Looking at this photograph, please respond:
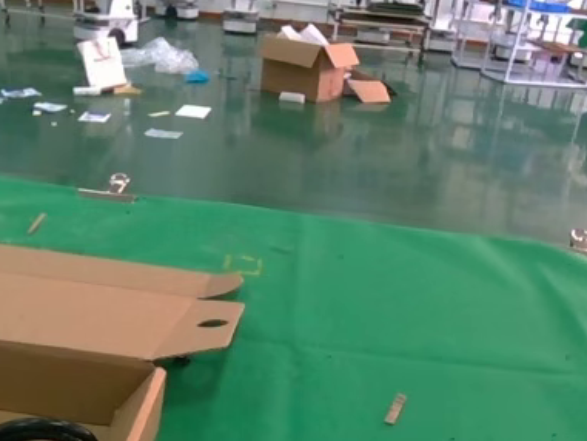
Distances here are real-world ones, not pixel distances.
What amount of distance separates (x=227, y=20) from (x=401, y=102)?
89.03 inches

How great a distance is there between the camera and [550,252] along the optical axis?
723mm

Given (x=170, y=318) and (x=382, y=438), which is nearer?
(x=382, y=438)

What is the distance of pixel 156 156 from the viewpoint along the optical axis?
307.5cm

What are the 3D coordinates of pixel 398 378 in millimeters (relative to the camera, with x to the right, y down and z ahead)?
(83, 126, 483)

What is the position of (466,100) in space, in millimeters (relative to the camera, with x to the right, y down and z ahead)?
(1274, -885, 4512)

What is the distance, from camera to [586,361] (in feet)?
1.731

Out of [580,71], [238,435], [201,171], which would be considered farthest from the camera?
[580,71]

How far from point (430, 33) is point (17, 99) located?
3533 millimetres

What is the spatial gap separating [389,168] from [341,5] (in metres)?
2.699

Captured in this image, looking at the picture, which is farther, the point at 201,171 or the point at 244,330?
the point at 201,171

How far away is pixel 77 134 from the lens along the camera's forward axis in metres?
3.211

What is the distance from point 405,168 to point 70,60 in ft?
9.027

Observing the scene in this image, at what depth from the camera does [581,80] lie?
16.949ft

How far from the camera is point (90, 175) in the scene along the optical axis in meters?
2.794

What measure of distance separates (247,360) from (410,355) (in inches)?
5.48

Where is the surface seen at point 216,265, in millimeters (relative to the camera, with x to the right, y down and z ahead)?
(-80, 47, 620)

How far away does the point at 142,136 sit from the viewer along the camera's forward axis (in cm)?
330.0

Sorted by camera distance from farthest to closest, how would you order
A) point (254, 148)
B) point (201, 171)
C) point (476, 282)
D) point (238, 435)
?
point (254, 148) > point (201, 171) > point (476, 282) > point (238, 435)

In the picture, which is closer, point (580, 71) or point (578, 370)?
point (578, 370)

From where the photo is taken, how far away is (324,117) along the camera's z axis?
3931 millimetres

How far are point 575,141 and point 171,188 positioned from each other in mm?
2779

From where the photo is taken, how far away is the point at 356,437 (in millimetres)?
419
